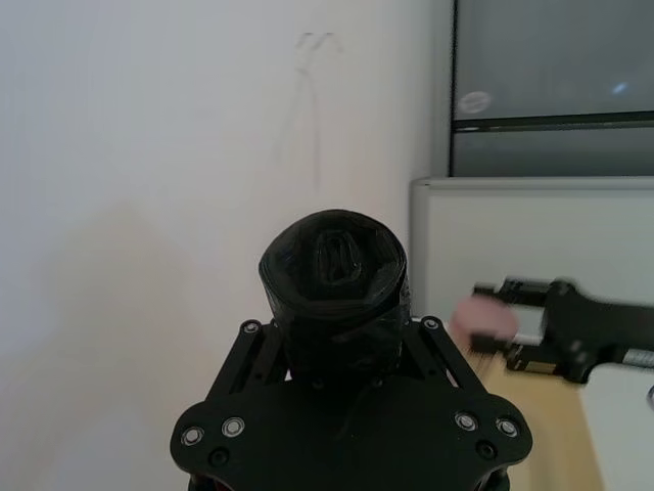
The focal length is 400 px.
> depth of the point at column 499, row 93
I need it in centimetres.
108.5 centimetres from the camera.
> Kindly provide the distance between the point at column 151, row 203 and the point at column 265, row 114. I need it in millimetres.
Estimated: 123 millimetres.
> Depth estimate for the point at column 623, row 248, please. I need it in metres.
The point at column 623, row 248 sits about 0.786 metres away.
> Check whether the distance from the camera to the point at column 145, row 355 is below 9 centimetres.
no
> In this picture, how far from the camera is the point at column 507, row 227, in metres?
The point at column 507, row 227 sits about 0.831 metres away.
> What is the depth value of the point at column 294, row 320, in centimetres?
10.9 centimetres from the camera.
